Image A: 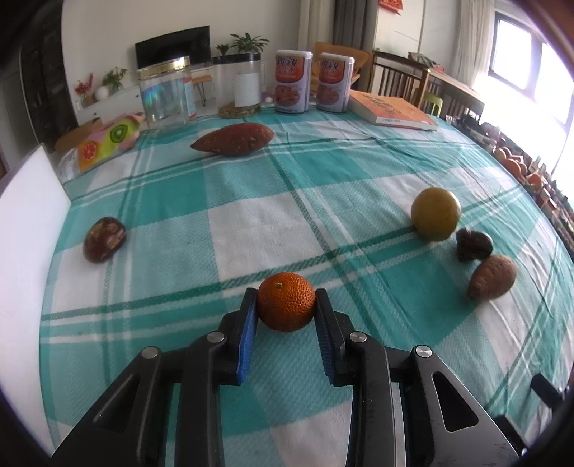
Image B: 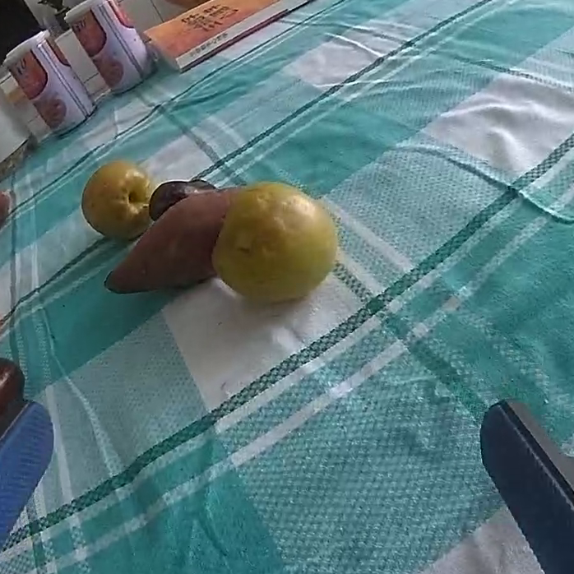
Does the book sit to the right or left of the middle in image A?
right
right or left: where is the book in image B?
left
